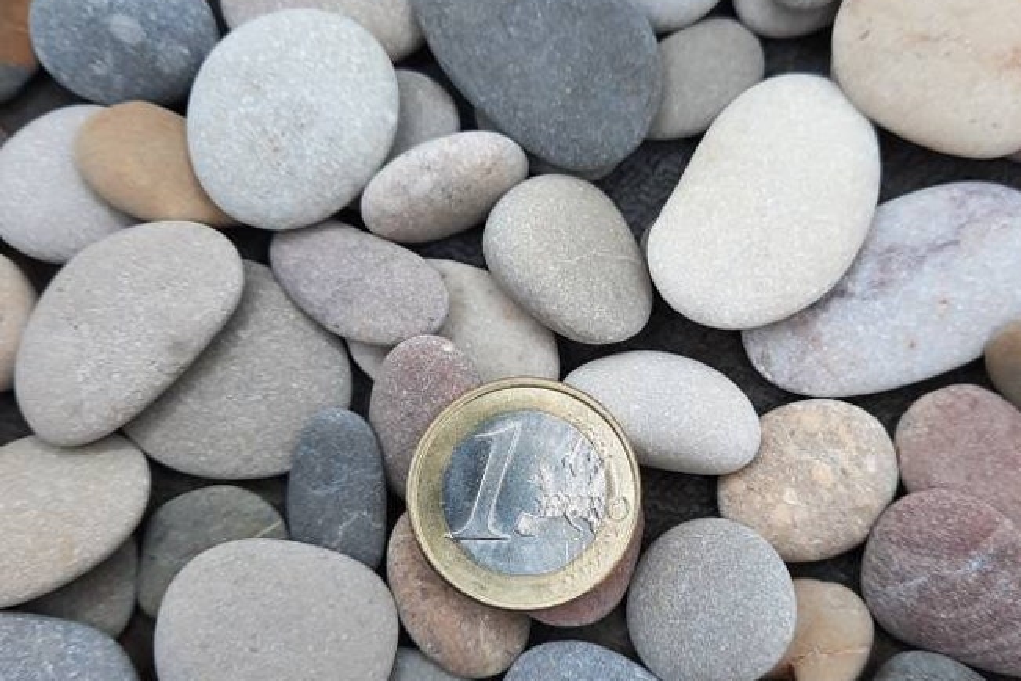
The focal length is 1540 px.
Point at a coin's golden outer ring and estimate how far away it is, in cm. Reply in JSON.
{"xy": [471, 424], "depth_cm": 15.3}
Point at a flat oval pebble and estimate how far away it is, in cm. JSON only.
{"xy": [916, 294], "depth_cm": 16.1}
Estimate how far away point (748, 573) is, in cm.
15.3
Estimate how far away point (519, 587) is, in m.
0.152
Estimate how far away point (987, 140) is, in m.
0.159
